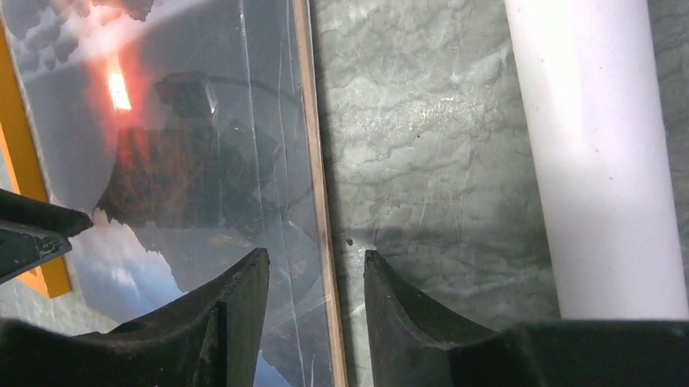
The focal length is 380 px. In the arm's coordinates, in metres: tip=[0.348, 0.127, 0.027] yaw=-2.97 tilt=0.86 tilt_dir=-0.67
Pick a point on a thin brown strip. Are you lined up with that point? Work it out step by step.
Thin brown strip: at (319, 221)
Where the gripper would land if it went straight down: (340, 246)
Offset right in the picture ≈ -0.010 m
Offset up in the picture ≈ 0.009 m
Picture right, in the arm's axes = (cos(yaw), sin(yaw)) = (cos(-2.97), sin(-2.97)) = (-0.985, -0.171)
Picture up, in the arm's axes = (-sin(yaw), cos(yaw)) = (0.171, -0.985)
Move = offset right · picture right + offset up · picture up = -0.010 · (-0.985, -0.171) + 0.009 · (0.171, -0.985) = (0.011, -0.007) m
New position = tip + move = (0.348, 0.127) + (0.011, -0.007) = (0.359, 0.120) m
Length of the move = √(0.011² + (-0.007)²) = 0.013 m
Lined up (within 0.02 m)? 0.013 < 0.02, so yes
